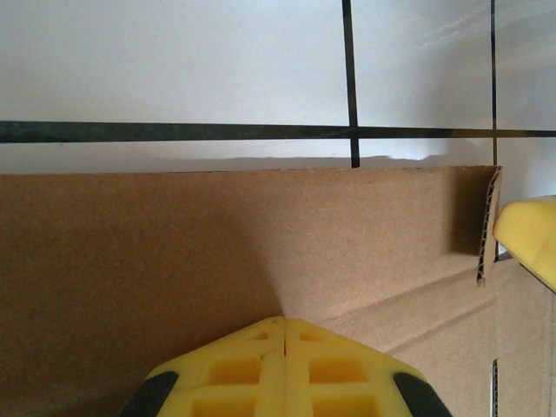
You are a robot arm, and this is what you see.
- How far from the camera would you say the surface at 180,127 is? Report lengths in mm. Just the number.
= 80
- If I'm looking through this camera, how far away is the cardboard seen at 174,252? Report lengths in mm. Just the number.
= 78
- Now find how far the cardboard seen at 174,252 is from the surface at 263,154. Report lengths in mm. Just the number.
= 35
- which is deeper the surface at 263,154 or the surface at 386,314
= surface at 386,314
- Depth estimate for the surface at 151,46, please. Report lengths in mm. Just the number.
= 75
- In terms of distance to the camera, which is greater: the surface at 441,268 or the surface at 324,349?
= surface at 441,268
